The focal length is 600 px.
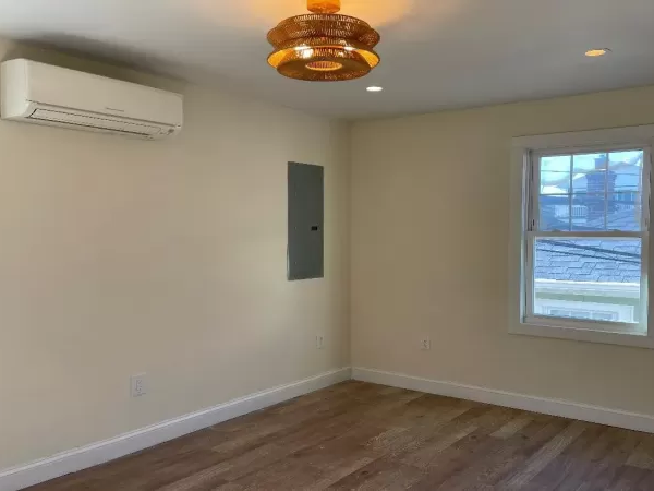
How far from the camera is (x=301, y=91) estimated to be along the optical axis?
4.15m

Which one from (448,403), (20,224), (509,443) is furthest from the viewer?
(448,403)

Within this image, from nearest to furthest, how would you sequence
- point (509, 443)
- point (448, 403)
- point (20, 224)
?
point (20, 224), point (509, 443), point (448, 403)

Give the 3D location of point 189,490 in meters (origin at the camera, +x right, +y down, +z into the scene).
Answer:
(-0.72, 1.28, 3.15)

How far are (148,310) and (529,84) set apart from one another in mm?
2838

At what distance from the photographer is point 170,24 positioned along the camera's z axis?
283 cm

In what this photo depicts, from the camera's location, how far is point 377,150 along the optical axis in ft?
17.1

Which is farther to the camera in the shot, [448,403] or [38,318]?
[448,403]

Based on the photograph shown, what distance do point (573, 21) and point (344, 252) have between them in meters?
3.07

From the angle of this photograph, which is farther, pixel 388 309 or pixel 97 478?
pixel 388 309

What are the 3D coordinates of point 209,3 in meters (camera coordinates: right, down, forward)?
(-0.50, -1.03, 2.56)

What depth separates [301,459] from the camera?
11.7ft

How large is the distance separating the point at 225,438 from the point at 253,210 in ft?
5.33

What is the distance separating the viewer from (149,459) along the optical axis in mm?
3566

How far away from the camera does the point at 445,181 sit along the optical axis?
4830 mm

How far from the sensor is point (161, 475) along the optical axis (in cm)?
335

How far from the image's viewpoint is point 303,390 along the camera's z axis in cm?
493

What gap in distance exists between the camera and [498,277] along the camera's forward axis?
4.56m

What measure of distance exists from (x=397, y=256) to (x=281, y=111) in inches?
61.6

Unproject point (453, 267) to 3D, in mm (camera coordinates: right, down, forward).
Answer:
(1030, 181, 4800)

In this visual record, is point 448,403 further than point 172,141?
Yes

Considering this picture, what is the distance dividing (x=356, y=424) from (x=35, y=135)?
272 cm

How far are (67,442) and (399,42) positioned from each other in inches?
111
